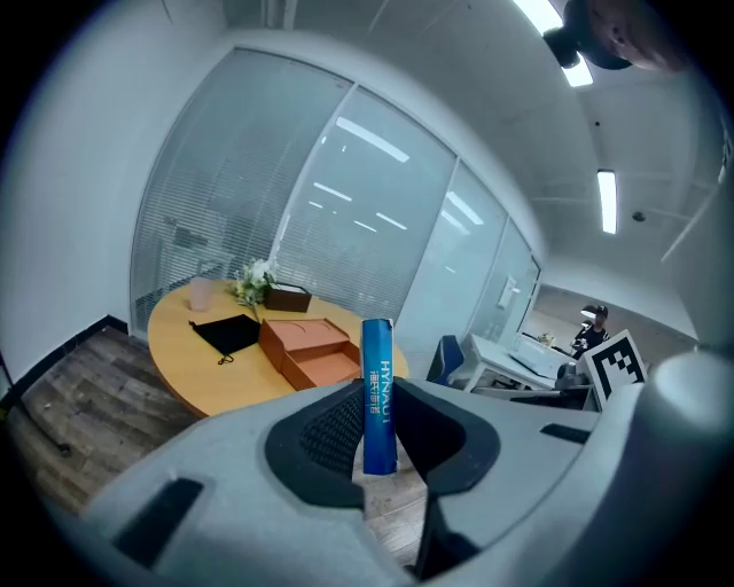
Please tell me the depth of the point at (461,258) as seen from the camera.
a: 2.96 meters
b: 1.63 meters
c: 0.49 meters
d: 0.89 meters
b
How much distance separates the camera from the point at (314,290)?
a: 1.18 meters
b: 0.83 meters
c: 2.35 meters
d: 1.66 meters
a
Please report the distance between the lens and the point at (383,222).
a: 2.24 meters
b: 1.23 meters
b
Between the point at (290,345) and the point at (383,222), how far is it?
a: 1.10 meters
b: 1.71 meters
a
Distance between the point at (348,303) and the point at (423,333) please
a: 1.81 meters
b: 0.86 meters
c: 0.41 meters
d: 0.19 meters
b
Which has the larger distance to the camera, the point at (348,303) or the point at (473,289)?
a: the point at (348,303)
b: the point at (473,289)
b
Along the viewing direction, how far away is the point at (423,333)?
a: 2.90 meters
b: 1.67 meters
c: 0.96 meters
b
